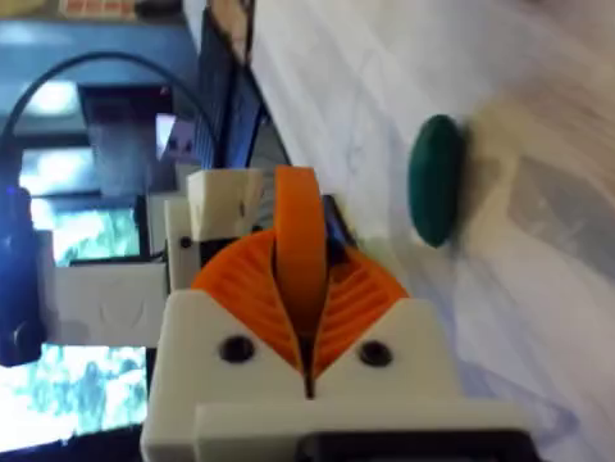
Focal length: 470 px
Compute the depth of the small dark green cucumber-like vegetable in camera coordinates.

308 mm

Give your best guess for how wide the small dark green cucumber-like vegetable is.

37 mm

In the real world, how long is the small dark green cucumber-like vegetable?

89 mm

